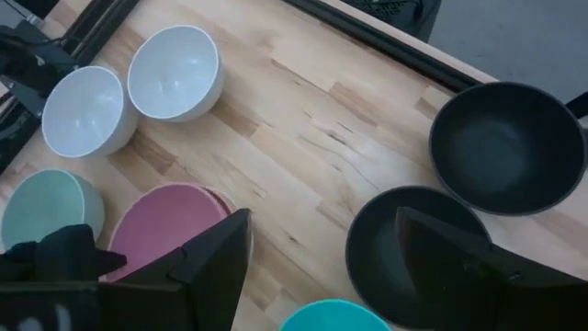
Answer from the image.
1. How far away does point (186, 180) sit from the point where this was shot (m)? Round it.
0.48 metres.
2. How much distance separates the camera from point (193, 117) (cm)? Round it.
45 centimetres.
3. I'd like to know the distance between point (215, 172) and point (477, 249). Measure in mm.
433 millimetres.
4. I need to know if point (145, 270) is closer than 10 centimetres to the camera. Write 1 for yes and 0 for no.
1
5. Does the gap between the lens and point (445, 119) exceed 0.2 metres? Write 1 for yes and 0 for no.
1
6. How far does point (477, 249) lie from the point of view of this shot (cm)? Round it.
7 centimetres.
